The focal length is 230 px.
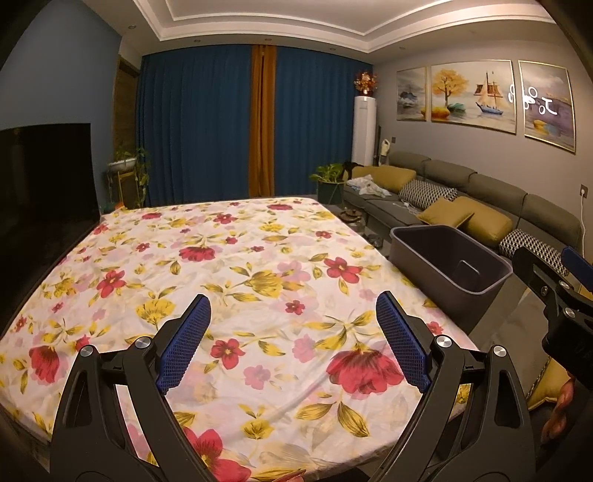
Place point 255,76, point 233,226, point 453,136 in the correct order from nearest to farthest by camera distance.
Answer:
point 233,226 → point 453,136 → point 255,76

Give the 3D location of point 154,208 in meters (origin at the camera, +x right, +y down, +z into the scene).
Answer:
(-0.495, -0.098, 0.692)

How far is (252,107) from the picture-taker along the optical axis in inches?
107.04

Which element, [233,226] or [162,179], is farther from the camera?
[162,179]

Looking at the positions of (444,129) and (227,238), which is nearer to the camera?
(227,238)

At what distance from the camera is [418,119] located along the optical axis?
2325 mm

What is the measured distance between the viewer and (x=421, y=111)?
2.23 meters

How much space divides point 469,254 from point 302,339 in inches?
17.25

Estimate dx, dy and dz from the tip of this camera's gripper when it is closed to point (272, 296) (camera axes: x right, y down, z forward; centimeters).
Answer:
(-3.1, 5.3, 18.9)

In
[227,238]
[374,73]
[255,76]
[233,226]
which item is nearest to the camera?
[227,238]

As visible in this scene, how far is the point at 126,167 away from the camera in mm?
1564

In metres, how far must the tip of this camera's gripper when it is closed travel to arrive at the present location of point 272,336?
0.15

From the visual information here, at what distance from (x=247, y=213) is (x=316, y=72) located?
3.18 meters

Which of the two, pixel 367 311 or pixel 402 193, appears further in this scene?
pixel 402 193

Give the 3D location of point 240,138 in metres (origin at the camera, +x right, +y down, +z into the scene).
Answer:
(-0.737, -1.358, 2.852)

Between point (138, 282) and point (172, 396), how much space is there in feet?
0.76

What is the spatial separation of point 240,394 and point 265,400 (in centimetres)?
2.6

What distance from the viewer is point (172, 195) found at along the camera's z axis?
2840 mm

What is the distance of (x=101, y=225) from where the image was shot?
21.69 inches

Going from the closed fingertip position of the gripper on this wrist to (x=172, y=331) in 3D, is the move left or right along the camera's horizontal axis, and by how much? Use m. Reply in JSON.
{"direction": "left", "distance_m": 0.048}

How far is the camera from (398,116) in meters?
2.67

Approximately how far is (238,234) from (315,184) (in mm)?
3031

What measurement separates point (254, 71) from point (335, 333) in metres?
3.35

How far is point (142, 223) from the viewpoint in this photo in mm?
568

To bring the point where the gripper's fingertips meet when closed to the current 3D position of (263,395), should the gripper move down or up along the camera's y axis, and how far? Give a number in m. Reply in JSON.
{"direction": "down", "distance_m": 0.119}

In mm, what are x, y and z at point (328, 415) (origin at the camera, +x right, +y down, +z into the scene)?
(32, 165, 157)

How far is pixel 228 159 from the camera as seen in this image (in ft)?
9.57
